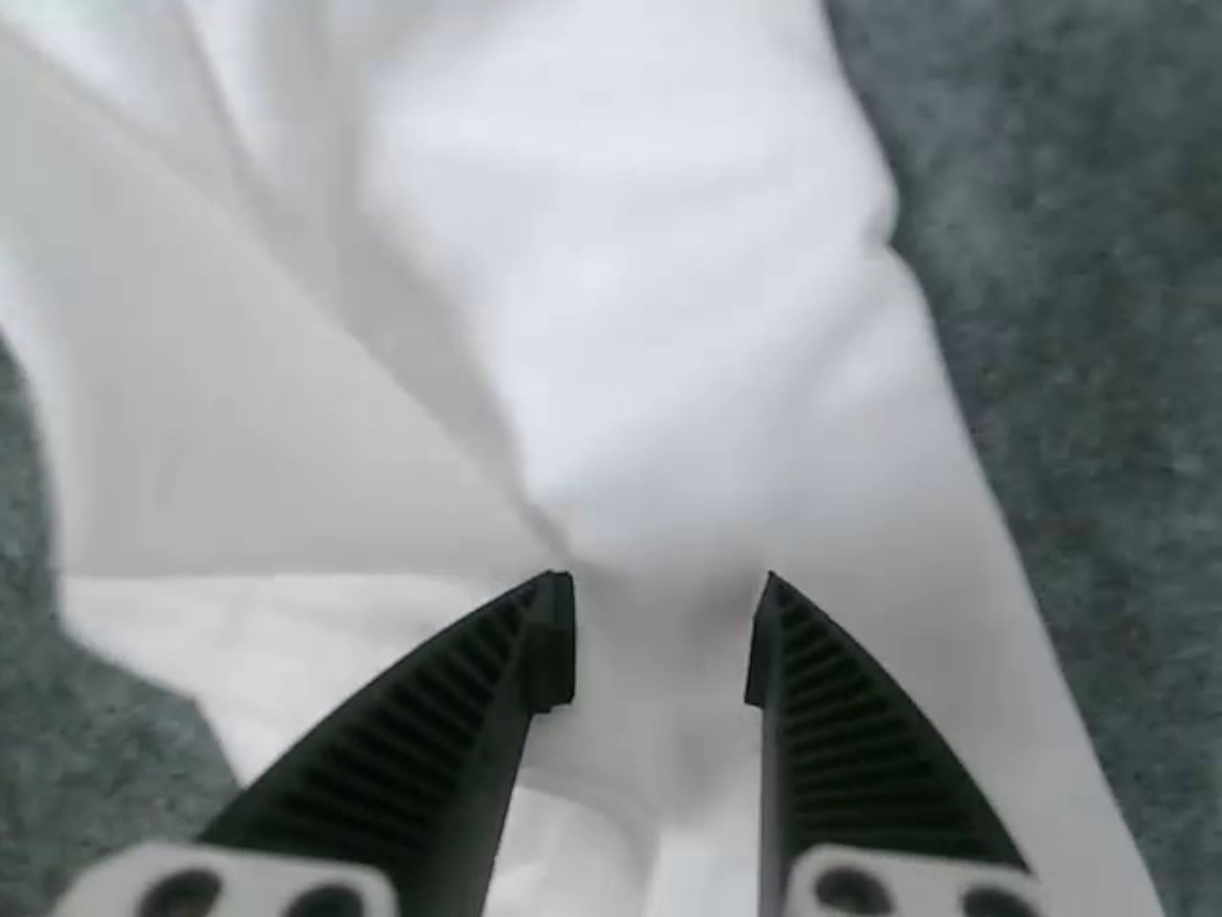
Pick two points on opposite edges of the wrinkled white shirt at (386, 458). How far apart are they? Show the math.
True size: about 13.9 cm
Opposite edges: (46, 458), (976, 458)
Size in the image = 976 - 46 = 930 px
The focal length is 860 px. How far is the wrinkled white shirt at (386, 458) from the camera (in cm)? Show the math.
Distance = focal length * true size / size in the image = 860 * 13.9 / 930 = 12.9 cm
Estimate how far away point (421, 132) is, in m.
0.114
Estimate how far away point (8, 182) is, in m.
0.115
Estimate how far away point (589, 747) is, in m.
0.141
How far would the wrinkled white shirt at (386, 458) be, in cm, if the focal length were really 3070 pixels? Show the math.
Distance = focal length * true size / size in the image = 3070 * 13.9 / 930 = 45.9 cm
